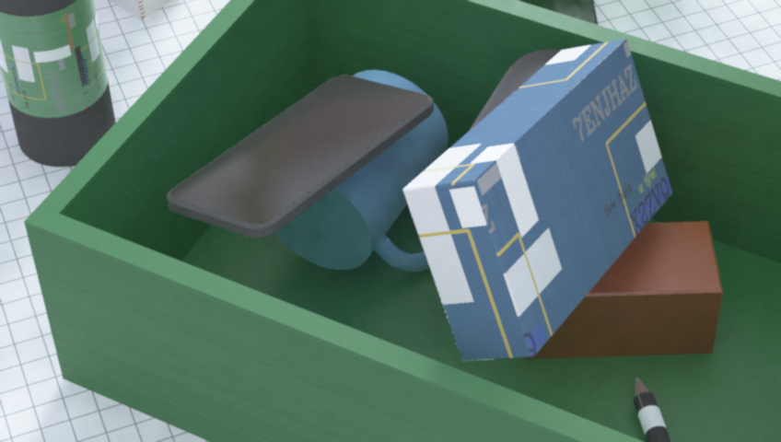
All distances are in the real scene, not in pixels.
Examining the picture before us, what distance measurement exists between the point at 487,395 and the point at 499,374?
6.27 inches

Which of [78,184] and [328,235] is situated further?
[328,235]

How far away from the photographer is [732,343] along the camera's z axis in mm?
927

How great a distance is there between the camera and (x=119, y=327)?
86.0 centimetres

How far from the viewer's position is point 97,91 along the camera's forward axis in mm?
1016

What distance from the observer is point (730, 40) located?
43.58 inches

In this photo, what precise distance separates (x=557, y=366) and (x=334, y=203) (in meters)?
0.15

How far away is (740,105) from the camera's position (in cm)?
90.5

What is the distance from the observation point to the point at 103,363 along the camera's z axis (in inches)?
35.11

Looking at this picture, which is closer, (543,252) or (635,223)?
(543,252)

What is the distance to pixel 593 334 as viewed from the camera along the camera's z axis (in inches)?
35.74

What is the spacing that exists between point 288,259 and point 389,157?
0.305ft

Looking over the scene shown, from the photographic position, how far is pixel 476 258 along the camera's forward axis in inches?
30.14

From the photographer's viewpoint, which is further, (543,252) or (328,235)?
(328,235)

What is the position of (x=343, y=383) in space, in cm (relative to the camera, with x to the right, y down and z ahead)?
(-2.1, 7.5, 79.7)

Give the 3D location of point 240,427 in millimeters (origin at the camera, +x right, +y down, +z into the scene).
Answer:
(-75, 103, 868)

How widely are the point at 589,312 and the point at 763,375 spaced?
3.94 inches
